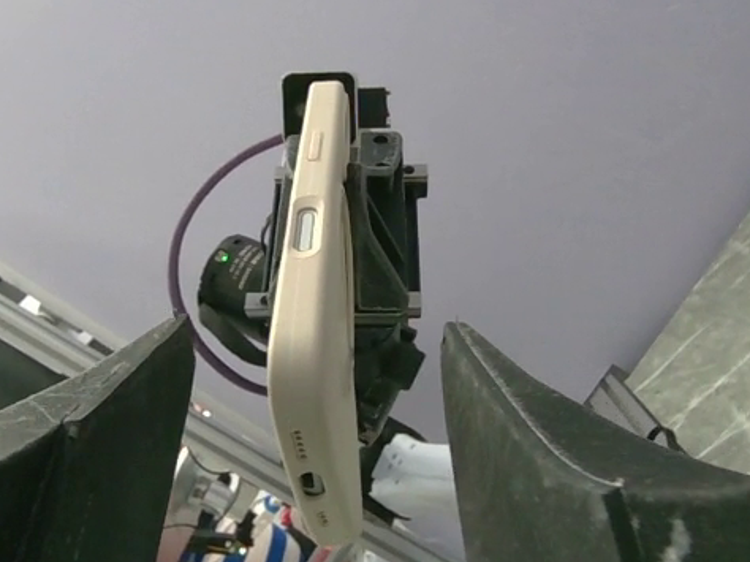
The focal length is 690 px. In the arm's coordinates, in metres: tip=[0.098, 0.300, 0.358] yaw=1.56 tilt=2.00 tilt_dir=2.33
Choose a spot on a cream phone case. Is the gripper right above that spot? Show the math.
Cream phone case: at (312, 401)
Going straight down, the gripper lands at: (326, 340)
Offset right in the image ≈ -0.013 m
Offset up in the image ≈ -0.002 m
Image right, in the arm's axes = (cos(yaw), sin(yaw)) = (cos(1.56), sin(1.56)) = (0.011, 1.000)
Image up, in the arm's axes = (-sin(yaw), cos(yaw)) = (-1.000, 0.011)
Move = offset right × image right + offset up × image up = -0.013 × (0.011, 1.000) + (-0.002) × (-1.000, 0.011) = (0.002, -0.013) m
New position = tip + move = (0.098, 0.300) + (0.002, -0.013) = (0.100, 0.287) m
Distance to move = √(0.002² + (-0.013)²) = 0.013 m
Lined up (within 0.02 m)? 0.013 < 0.02, so yes
